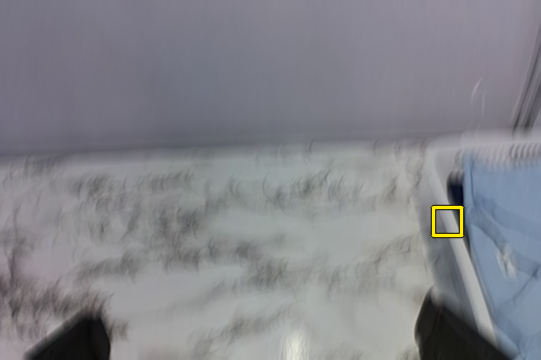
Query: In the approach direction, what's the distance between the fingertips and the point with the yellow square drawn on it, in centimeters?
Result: 19.3
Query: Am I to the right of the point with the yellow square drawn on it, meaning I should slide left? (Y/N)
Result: N
